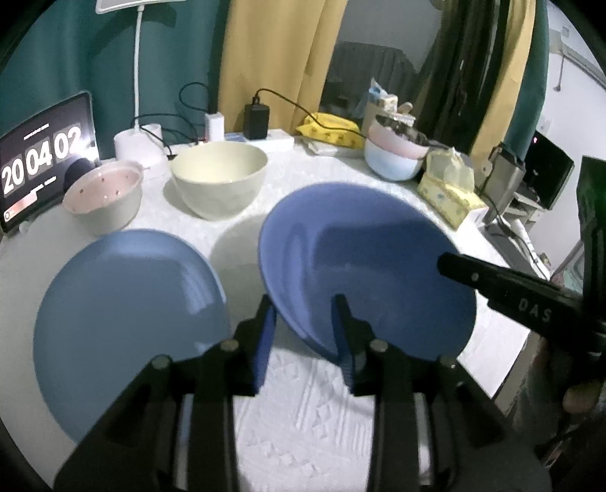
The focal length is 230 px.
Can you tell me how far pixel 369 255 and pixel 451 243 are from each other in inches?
3.14

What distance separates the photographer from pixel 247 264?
0.763ft

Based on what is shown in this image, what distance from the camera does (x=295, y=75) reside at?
37.8 centimetres

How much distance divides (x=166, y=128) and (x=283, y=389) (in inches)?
18.40

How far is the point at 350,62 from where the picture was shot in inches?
25.50

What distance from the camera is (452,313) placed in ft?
0.469

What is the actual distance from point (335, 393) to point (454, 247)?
0.152m

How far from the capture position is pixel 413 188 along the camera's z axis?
16.30 inches

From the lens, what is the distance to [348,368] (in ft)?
0.252

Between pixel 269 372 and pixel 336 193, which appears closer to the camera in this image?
pixel 269 372

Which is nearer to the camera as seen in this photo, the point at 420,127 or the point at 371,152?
the point at 371,152

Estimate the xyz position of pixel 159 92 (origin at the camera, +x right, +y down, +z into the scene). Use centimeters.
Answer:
(-25.7, -27.5, 29.6)

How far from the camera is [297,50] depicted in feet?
1.083

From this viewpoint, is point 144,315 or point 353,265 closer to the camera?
point 144,315

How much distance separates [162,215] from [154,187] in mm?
76

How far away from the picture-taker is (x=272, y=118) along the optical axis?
1.460 feet

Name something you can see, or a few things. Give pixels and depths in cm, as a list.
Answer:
- darker blue plate (364,265): 21.4 cm
- lighter plate (125,322): 15.0 cm

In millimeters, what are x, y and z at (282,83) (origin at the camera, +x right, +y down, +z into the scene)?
(-37, -322, 383)
